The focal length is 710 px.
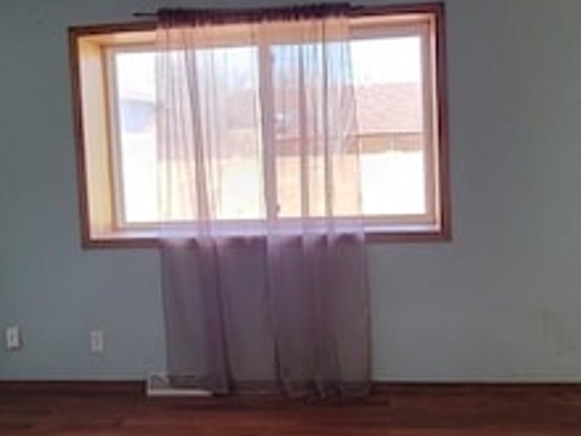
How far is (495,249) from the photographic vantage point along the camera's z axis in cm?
370

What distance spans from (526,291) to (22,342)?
283cm

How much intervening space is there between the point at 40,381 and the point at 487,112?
2911 millimetres

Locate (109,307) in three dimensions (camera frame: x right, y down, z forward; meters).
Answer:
(-1.02, 0.50, 4.05)

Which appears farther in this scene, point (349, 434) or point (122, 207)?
point (122, 207)

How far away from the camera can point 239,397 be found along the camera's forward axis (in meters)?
3.89

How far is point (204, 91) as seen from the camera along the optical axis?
3.69 metres

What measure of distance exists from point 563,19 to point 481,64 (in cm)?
46

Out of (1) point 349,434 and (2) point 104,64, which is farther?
(2) point 104,64

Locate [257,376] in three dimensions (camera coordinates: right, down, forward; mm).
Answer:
(-174, 852, 3905)

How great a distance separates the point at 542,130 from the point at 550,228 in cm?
51

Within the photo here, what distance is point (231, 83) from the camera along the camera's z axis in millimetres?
3680

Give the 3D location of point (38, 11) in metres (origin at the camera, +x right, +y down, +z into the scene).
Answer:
(-1.39, -1.15, 3.90)

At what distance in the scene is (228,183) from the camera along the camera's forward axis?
377 cm

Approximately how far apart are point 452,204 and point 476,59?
76cm

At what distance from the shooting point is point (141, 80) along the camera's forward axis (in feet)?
12.9

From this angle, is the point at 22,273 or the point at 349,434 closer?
the point at 349,434

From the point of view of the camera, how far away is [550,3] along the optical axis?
3519 millimetres

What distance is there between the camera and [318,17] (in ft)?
11.7

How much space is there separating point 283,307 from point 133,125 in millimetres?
1343

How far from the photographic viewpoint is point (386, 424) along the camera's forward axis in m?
3.46
